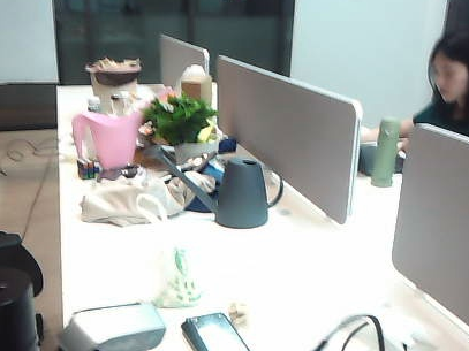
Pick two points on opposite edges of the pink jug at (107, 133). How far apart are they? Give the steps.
True size: about 17.2 cm
Endpoints: (107, 114), (108, 168)
Apparent size = sqrt((108 - 107)^2 + (168 - 114)^2) = 54 px
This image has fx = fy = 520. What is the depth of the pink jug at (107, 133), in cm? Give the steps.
Distance = focal length * true size / apparent size = 520 * 17.2 / 54 = 165.6 cm
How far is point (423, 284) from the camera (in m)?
1.051
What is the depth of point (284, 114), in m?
1.628
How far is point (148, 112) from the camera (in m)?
1.740
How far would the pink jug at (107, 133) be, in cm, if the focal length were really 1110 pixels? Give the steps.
Distance = focal length * true size / apparent size = 1110 * 17.2 / 54 = 353.6 cm
